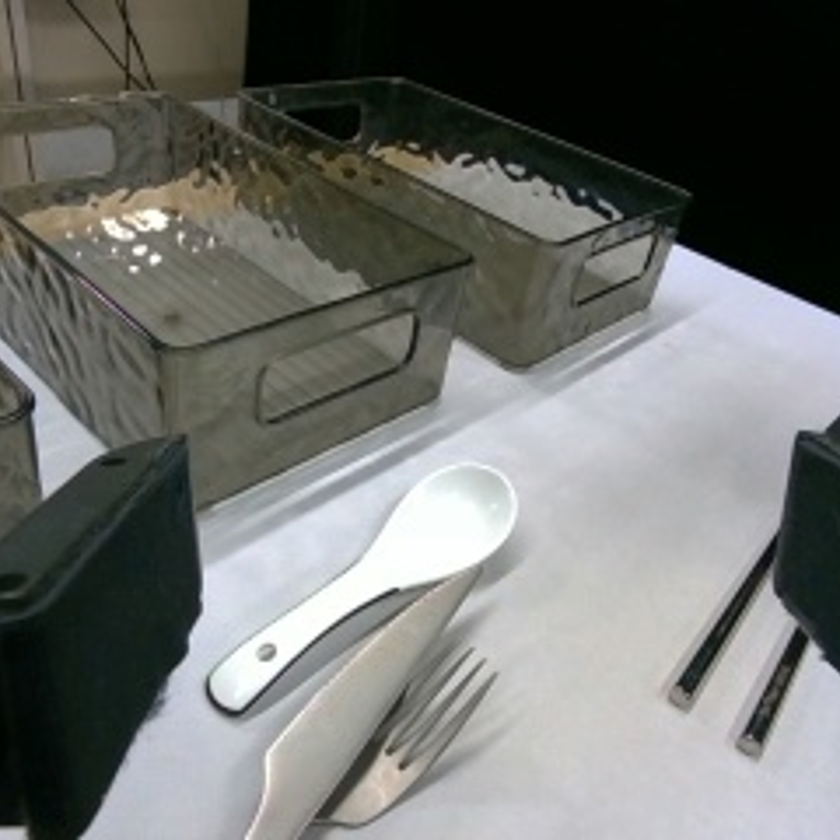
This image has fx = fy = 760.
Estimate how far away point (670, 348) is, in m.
0.465
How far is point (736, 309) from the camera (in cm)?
52.6
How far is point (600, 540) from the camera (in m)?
0.318
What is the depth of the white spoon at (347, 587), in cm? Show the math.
Real size: about 13.0 cm
Edge pixels: (207, 677), (508, 485)
Size in the image = sqrt((508 - 207)^2 + (677 - 485)^2) = 357 px
Distance = focal length * real size / size in the image = 760 * 13.0 / 357 = 27.7 cm
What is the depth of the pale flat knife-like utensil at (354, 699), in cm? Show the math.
Real size: about 1.9 cm
Edge pixels: (330, 683), (382, 718)
Size in the image = sqrt((382 - 330)^2 + (718 - 683)^2) = 63 px
Distance = focal length * real size / size in the image = 760 * 1.9 / 63 = 22.9 cm
